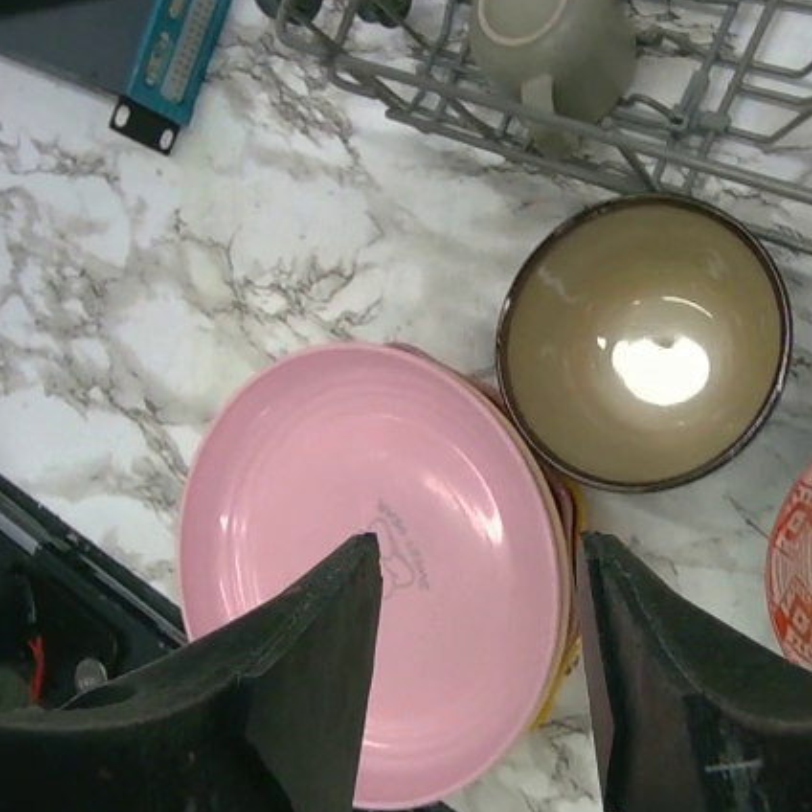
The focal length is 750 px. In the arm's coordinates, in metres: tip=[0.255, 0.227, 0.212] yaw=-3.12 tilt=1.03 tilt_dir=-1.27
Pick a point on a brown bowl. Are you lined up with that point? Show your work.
Brown bowl: pixel (644, 328)
Going straight down, the gripper lands at: (690, 535)
Gap right in the picture ≈ -0.013 m
Gap up in the picture ≈ 0.090 m
Picture right, in the arm's axes = (cos(yaw), sin(yaw)) = (cos(-3.12), sin(-3.12)) = (-1.000, -0.022)
Picture up, in the arm's axes = (-sin(yaw), cos(yaw)) = (0.022, -1.000)
Move = gap right × picture right + gap up × picture up = -0.013 × (-1.000, -0.022) + 0.090 × (0.022, -1.000) = (0.015, -0.090) m
Goal = tip + move = (0.255, 0.227) + (0.015, -0.090) = (0.270, 0.137) m
Distance to move = √(0.015² + (-0.090)²) = 0.091 m
Lined up (within 0.02 m)? 0.091 ≥ 0.02, so no
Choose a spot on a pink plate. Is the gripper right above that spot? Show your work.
Pink plate: pixel (349, 439)
Going straight down, the gripper lands at: (690, 535)
Gap right in the picture ≈ -0.140 m
Gap up in the picture ≈ 0.045 m
Picture right, in the arm's axes = (cos(yaw), sin(yaw)) = (cos(-3.12), sin(-3.12)) = (-1.000, -0.022)
Picture up, in the arm's axes = (-sin(yaw), cos(yaw)) = (0.022, -1.000)
Move = gap right × picture right + gap up × picture up = -0.140 × (-1.000, -0.022) + 0.045 × (0.022, -1.000) = (0.141, -0.042) m
Goal = tip + move = (0.255, 0.227) + (0.141, -0.042) = (0.396, 0.185) m
Distance to move = √(0.141² + (-0.042)²) = 0.147 m
Lined up (within 0.02 m)? 0.147 ≥ 0.02, so no
